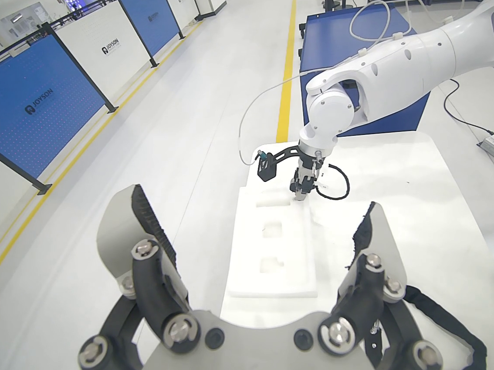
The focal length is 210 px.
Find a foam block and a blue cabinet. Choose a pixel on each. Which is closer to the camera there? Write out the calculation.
Foam block: pixel (273, 254), depth: about 50.2 cm
Blue cabinet: pixel (332, 46), depth: about 73.9 cm
Depths: 50.2 < 73.9
Closer to the camera: foam block
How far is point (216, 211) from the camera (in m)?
1.410
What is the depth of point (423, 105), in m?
0.670
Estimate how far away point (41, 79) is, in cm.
202.7
